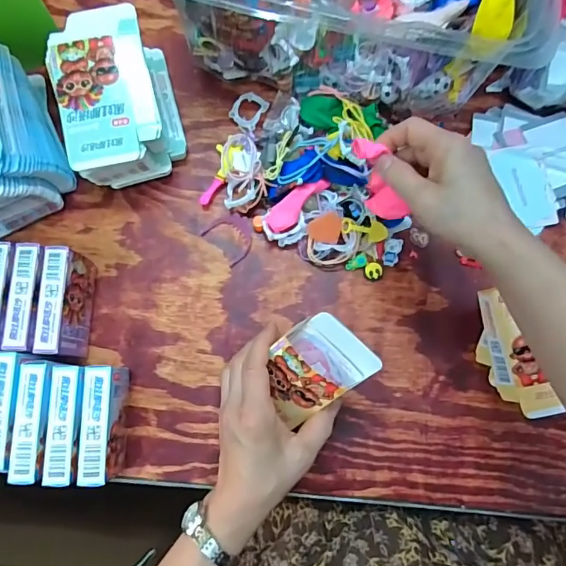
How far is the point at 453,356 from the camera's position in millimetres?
464

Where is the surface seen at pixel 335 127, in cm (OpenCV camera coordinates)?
(5.3, -15.6, 46.9)

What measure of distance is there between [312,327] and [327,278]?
117mm

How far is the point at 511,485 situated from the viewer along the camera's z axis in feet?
1.410

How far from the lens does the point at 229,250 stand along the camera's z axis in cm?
47.6

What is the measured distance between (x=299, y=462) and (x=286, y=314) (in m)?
0.153

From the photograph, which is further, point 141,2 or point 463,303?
point 141,2

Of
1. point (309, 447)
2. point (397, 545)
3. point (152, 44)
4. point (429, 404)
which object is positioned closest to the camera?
point (309, 447)

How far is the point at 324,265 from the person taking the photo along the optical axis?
18.97 inches

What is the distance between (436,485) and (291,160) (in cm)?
34.0

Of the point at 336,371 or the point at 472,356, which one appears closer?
the point at 336,371

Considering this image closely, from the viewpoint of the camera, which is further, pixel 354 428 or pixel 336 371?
pixel 354 428

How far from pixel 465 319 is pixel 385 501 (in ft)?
0.641

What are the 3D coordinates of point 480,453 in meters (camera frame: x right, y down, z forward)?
(0.185, 0.159, 0.437)

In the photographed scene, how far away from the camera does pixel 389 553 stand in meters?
0.393

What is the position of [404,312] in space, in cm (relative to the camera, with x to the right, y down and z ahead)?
(12.1, 2.9, 46.1)

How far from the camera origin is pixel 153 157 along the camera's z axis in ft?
1.564

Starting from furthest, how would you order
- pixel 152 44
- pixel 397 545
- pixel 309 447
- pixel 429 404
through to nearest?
pixel 152 44
pixel 429 404
pixel 397 545
pixel 309 447

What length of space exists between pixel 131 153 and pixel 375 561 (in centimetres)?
41.4

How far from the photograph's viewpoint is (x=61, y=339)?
0.394 meters

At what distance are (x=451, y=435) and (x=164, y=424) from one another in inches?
10.68

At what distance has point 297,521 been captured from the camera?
1.468ft

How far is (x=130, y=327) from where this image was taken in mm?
456
